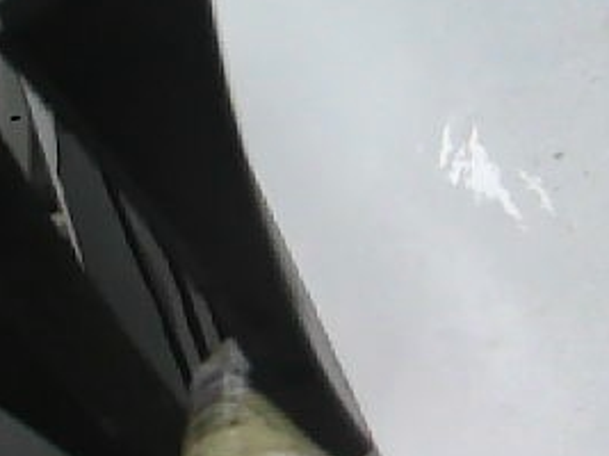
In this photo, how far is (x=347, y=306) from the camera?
0.339m

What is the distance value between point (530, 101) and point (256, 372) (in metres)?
0.210

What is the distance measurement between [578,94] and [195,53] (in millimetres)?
216

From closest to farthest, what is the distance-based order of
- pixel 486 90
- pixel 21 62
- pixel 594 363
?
pixel 21 62
pixel 594 363
pixel 486 90

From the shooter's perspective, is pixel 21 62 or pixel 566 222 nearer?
pixel 21 62

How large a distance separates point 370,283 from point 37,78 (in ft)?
0.732

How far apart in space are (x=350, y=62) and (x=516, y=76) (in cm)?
5.8

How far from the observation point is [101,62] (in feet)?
0.406

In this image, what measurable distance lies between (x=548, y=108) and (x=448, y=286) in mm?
57

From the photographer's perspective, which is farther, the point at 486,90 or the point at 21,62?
the point at 486,90

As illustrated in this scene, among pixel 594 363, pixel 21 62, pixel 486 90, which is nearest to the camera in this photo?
pixel 21 62

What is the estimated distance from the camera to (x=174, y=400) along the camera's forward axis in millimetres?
157

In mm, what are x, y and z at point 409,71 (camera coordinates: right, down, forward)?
(32, -49, 355)

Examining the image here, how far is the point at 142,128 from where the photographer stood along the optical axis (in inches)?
5.06

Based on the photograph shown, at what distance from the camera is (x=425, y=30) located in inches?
14.07

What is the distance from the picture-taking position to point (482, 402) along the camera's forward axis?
308 mm

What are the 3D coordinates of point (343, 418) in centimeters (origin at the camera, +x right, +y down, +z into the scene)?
(0.5, 2.4, 14.2)

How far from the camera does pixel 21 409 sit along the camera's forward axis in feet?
0.448

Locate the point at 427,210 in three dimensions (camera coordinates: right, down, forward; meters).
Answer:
(0.036, -0.005, 0.336)

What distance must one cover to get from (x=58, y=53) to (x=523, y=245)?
0.215 meters

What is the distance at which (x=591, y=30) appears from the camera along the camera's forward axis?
1.074 ft

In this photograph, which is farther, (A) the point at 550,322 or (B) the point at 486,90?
(B) the point at 486,90

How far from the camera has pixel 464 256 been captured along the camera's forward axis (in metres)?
0.325
